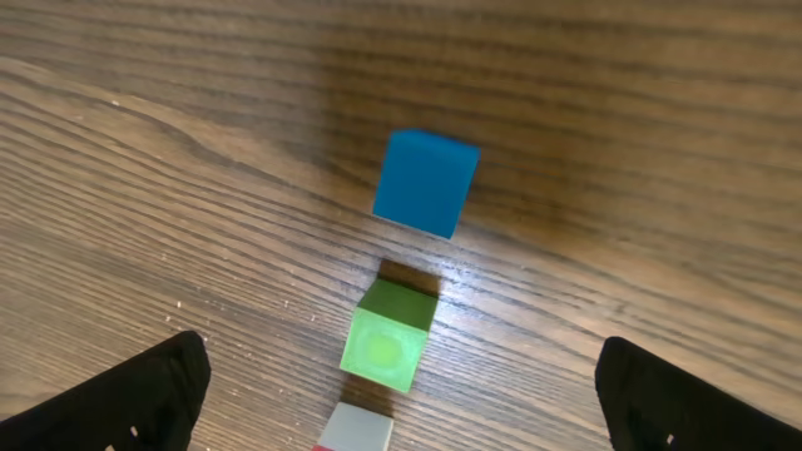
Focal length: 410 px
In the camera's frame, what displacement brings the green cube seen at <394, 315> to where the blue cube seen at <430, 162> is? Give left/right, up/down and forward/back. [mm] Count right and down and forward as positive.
11, -49, -21

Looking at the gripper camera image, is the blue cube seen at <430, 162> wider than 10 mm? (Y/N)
Y

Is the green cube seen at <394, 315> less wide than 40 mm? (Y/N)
Y

